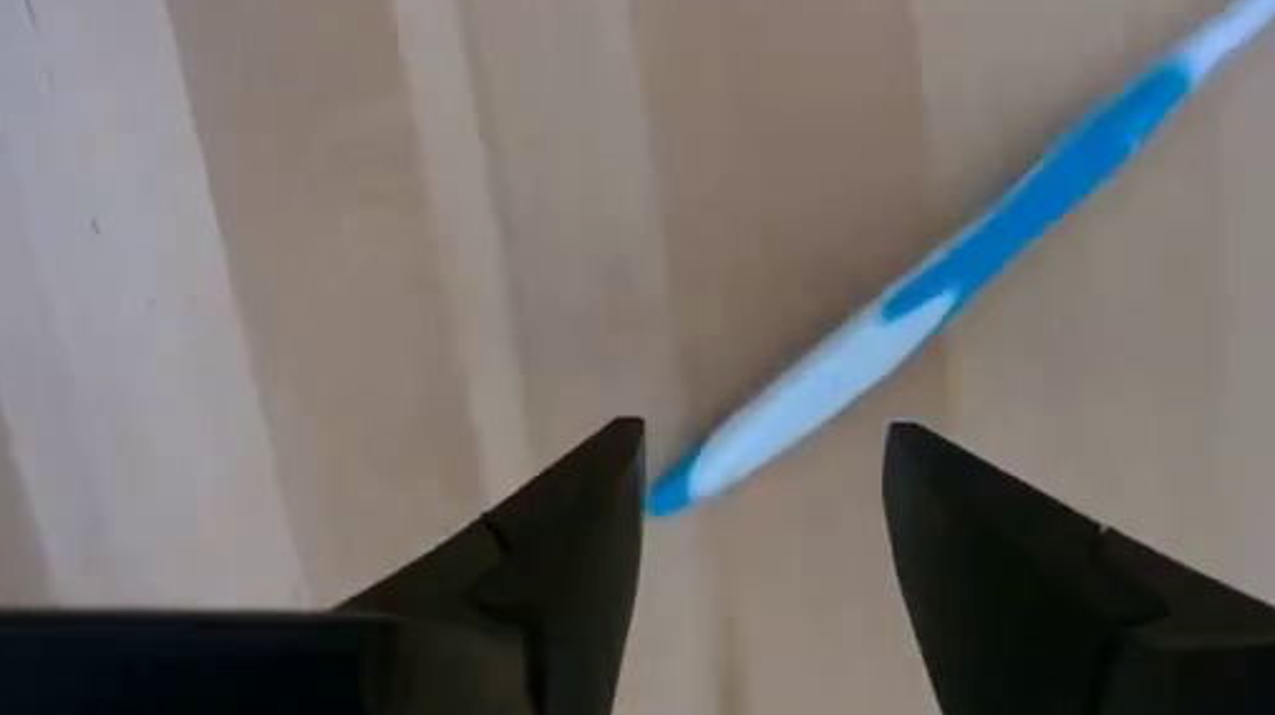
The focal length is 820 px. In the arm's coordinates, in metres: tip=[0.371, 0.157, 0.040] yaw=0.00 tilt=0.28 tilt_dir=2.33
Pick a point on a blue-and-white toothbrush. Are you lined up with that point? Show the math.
Blue-and-white toothbrush: pixel (981, 255)
Going straight down, the gripper lands at: (788, 382)
Error right in the picture ≈ 0.033 m
Error up in the picture ≈ 0.023 m
Picture right, in the arm's axes = (cos(yaw), sin(yaw)) = (cos(0.00), sin(0.00)) = (1.000, 0.000)
Picture up, in the arm's axes = (-sin(yaw), cos(yaw)) = (0.000, 1.000)
Move = error right × picture right + error up × picture up = 0.033 × (1.000, 0.000) + 0.023 × (0.000, 1.000) = (0.033, 0.023) m
Target = tip + move = (0.371, 0.157) + (0.033, 0.023) = (0.404, 0.180) m
Length of the move = √(0.033² + 0.023²) = 0.040 m
Lined up (within 0.02 m)? 0.040 ≥ 0.02, so no
